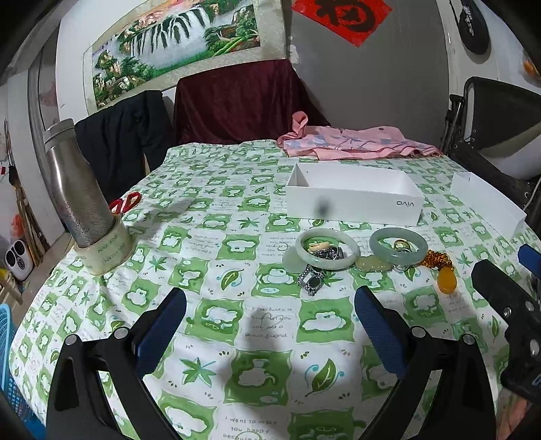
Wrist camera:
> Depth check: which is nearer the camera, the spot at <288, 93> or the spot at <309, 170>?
That would be the spot at <309, 170>.
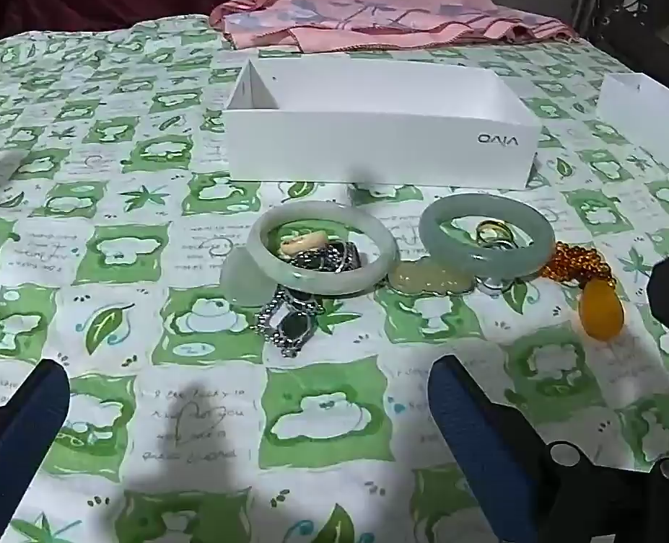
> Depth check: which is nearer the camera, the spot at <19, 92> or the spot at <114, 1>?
That would be the spot at <19, 92>.
